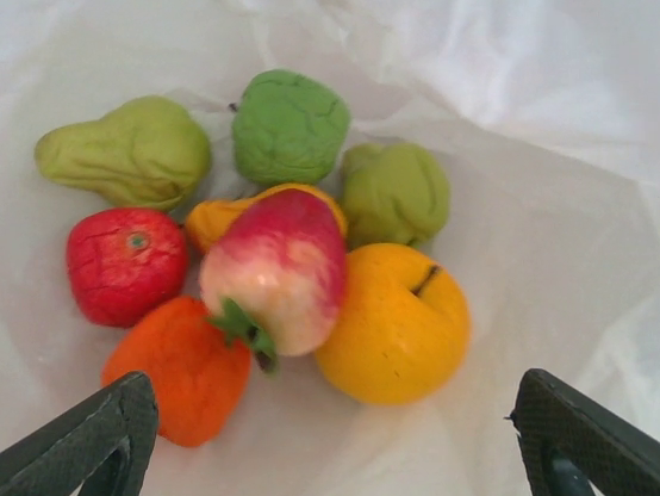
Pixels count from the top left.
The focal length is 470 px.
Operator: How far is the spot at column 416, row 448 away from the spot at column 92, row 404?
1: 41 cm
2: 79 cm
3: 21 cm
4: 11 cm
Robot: 3
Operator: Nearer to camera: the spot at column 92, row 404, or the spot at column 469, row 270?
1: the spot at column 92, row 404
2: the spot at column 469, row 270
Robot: 1
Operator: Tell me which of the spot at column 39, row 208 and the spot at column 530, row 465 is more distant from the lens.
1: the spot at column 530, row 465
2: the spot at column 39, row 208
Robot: 2
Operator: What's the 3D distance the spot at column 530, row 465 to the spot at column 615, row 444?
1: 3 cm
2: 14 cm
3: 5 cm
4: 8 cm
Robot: 1
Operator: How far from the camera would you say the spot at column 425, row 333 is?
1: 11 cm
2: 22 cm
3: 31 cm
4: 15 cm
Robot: 2
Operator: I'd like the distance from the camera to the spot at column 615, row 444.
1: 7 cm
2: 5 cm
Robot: 1
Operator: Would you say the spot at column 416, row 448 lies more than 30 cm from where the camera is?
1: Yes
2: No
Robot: 2
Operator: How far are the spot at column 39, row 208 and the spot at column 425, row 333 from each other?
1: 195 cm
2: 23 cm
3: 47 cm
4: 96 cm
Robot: 2
